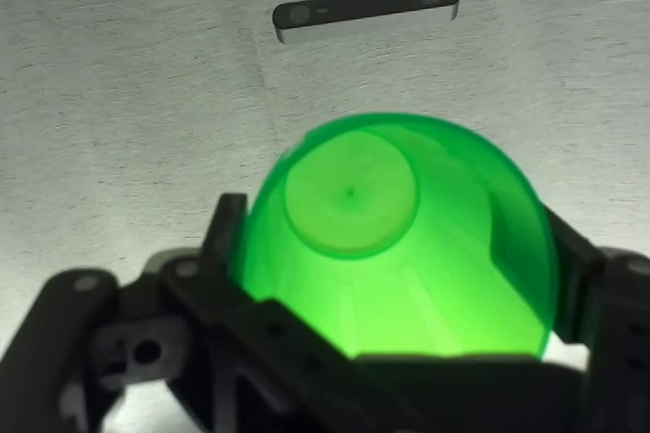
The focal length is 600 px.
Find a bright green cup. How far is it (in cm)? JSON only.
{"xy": [396, 240], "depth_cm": 16.5}
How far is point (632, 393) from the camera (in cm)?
7.7
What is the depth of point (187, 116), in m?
1.11
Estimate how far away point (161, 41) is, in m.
1.05
